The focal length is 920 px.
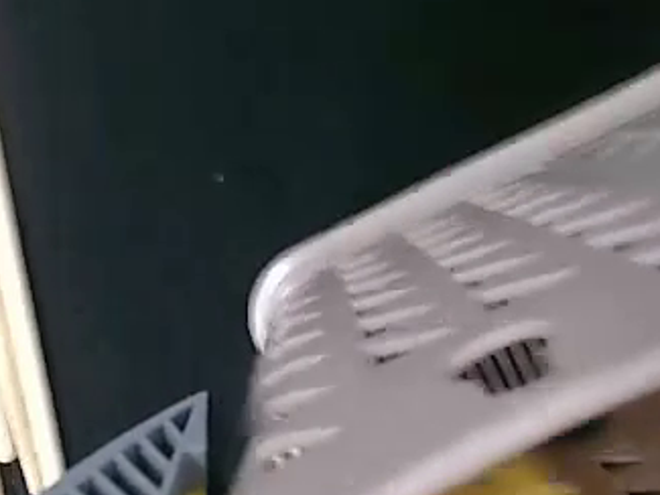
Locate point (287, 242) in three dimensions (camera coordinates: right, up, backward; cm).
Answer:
(-1.0, 0.1, -21.9)

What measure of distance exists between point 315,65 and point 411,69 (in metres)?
0.022

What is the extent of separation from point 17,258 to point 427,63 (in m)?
0.106

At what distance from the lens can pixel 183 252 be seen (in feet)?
0.714

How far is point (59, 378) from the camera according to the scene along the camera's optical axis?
0.221m

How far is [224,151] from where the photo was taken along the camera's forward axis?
21.4 cm

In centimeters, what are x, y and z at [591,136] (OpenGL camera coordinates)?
(5.8, 2.5, -21.2)

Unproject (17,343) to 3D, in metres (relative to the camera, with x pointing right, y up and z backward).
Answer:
(-0.075, -0.023, -0.217)

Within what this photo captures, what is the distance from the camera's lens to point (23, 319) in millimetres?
216

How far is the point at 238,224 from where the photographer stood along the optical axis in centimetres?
21.7

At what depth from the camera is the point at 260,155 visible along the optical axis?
0.706ft

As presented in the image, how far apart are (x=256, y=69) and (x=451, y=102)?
4.5cm

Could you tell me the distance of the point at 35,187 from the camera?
0.699 feet

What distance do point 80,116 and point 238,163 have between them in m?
0.038

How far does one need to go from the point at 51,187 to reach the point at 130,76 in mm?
32

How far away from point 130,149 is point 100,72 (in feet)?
0.061

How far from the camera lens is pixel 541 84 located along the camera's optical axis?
0.216m

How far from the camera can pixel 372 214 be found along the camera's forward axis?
0.716 ft
